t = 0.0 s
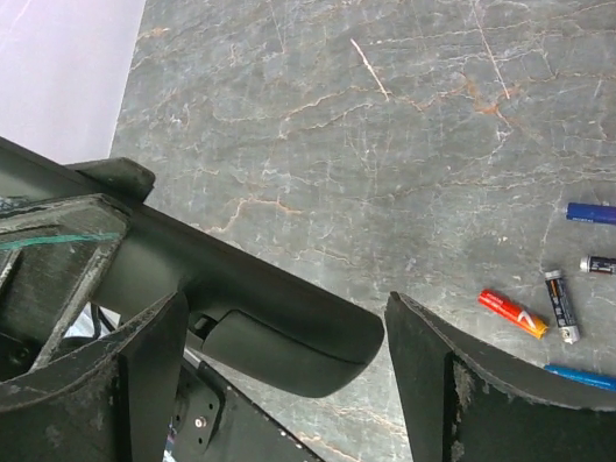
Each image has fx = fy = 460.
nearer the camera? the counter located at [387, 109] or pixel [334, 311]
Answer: pixel [334, 311]
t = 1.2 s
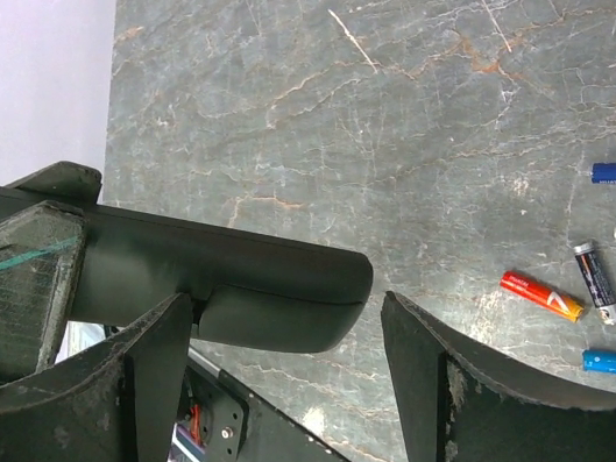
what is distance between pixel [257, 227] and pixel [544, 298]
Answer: 23.8 centimeters
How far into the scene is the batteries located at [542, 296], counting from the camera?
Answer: 25.2 centimeters
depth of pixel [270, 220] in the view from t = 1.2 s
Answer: 39.8 centimeters
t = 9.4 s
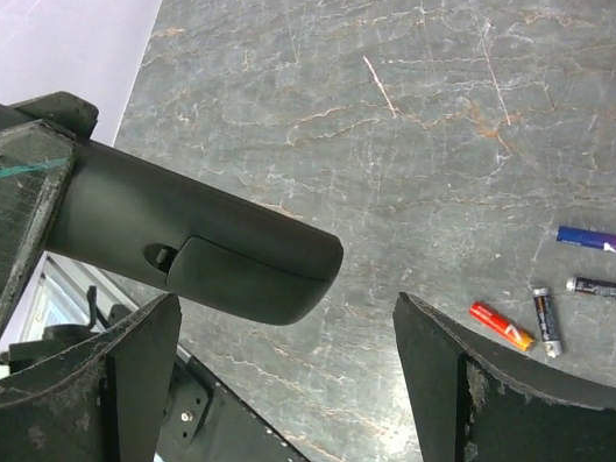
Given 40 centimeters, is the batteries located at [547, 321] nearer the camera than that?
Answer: yes
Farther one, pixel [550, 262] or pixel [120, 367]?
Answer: pixel [550, 262]
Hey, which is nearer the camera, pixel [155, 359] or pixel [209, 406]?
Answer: pixel [155, 359]
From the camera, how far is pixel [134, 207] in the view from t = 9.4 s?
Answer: 14.6 centimeters
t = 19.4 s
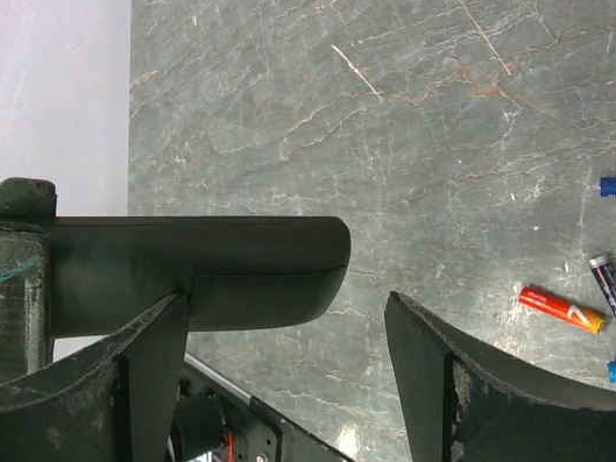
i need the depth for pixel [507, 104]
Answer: 27.7 centimeters
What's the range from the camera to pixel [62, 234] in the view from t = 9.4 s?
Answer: 14.6 centimeters
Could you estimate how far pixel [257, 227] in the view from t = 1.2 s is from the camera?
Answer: 40.8 centimeters
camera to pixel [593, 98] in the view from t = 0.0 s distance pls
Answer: 27.6 centimeters
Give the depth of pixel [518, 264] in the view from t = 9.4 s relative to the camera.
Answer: 30.7 centimeters
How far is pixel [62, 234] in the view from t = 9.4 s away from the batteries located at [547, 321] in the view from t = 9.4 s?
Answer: 27.5 centimeters
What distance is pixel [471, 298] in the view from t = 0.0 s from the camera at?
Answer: 30.8 centimeters
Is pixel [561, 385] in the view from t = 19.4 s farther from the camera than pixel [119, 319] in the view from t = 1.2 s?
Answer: no
